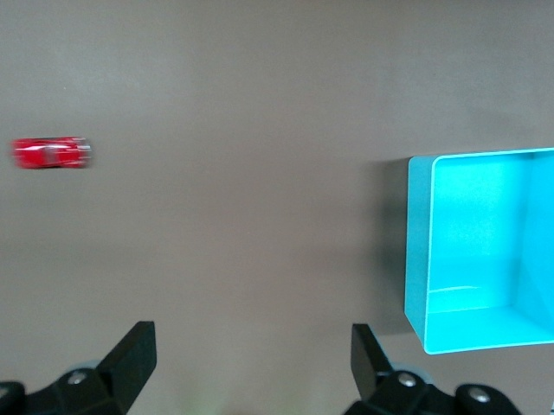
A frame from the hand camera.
Q1. From the viewpoint of someone looking back toward the camera, is the blue box @ (x=479, y=244) on their left or right?
A. left
B. right
A1. A

Q2. Should a person facing the camera turn left to look at the blue box @ (x=479, y=244)?
A. yes
B. no
A2. A

